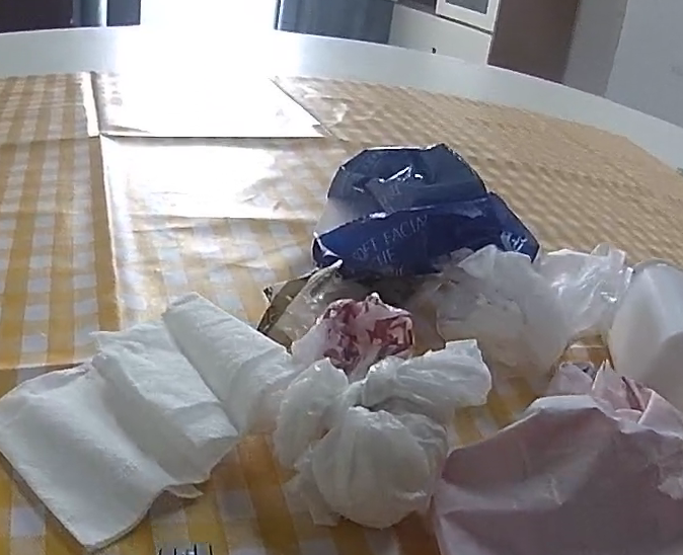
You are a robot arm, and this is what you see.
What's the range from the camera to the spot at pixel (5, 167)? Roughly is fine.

Maybe 38 centimetres.

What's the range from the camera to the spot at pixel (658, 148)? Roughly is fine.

Maybe 99 centimetres.

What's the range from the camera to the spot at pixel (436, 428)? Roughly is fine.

Maybe 18 centimetres.

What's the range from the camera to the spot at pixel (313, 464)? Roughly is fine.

Maybe 17 centimetres.

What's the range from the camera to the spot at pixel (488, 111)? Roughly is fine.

Maybe 79 centimetres.

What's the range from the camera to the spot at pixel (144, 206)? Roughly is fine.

Maybe 35 centimetres.

